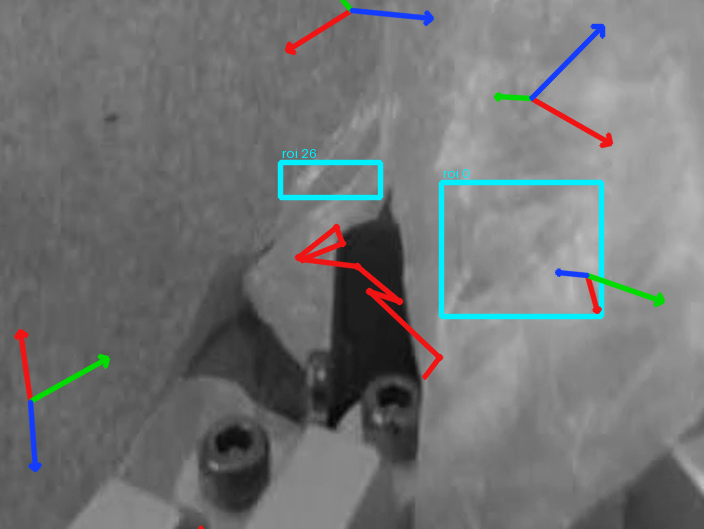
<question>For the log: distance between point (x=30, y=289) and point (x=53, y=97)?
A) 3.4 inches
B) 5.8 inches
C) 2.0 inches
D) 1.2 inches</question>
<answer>A</answer>
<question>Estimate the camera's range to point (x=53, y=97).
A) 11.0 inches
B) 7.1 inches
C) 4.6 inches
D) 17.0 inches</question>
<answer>D</answer>
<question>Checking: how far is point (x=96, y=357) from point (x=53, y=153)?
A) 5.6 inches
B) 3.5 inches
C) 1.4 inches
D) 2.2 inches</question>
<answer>B</answer>
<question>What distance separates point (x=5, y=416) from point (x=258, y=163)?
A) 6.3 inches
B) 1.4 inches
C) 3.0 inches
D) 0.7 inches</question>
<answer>A</answer>
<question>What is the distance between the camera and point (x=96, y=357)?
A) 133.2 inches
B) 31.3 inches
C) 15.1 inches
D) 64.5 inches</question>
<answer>C</answer>
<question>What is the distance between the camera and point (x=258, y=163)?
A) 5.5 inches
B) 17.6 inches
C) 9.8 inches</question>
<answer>B</answer>
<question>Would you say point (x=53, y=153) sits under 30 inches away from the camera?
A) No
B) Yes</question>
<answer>B</answer>
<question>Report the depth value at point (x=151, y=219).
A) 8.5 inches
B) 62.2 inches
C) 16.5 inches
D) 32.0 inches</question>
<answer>C</answer>
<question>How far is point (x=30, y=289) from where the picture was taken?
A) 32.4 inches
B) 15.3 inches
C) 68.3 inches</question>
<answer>B</answer>
